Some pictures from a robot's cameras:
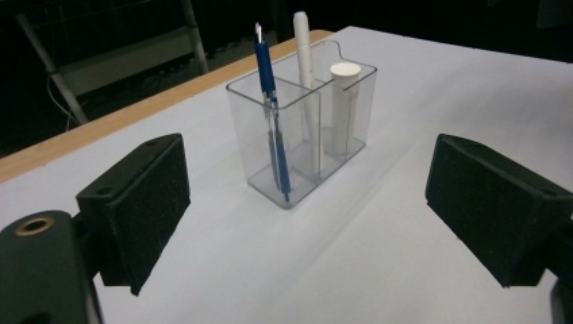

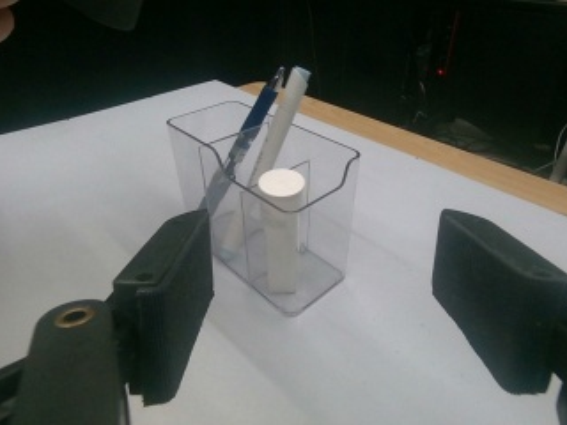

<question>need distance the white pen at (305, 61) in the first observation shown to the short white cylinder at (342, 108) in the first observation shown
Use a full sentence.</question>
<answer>The short white cylinder at (342, 108) in the first observation shown lies at a distance from the white pen at (305, 61) in the first observation shown of about 55 mm.</answer>
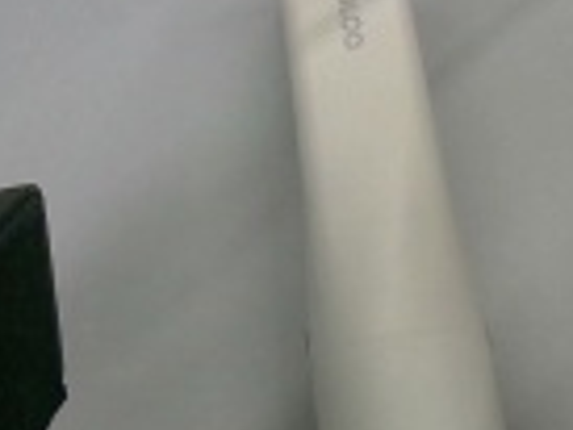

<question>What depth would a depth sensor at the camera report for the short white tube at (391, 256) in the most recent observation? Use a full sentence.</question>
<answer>The distance from the camera to the short white tube at (391, 256) in the most recent observation comes out to 117 mm.</answer>
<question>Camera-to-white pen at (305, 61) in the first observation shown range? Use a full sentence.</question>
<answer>The camera sees the white pen at (305, 61) in the first observation shown at a depth of 261 mm.</answer>
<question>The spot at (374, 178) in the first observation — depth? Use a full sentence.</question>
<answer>The z-distance from the camera to the spot at (374, 178) in the first observation is 281 mm.</answer>
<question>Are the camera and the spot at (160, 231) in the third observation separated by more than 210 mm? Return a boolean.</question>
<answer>false</answer>
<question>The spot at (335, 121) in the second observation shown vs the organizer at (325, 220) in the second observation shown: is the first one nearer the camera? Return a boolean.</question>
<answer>false</answer>
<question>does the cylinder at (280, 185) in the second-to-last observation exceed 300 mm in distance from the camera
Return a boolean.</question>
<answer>false</answer>
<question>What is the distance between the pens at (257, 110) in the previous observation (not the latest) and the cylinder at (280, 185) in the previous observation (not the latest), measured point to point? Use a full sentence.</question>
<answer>A straight line from the pens at (257, 110) in the previous observation (not the latest) to the cylinder at (280, 185) in the previous observation (not the latest) would be 75 mm long.</answer>
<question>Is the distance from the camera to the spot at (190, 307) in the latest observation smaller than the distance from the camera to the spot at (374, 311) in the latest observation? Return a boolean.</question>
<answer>false</answer>
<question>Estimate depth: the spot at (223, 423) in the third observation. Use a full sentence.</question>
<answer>The distance from the camera to the spot at (223, 423) in the third observation comes out to 133 mm.</answer>
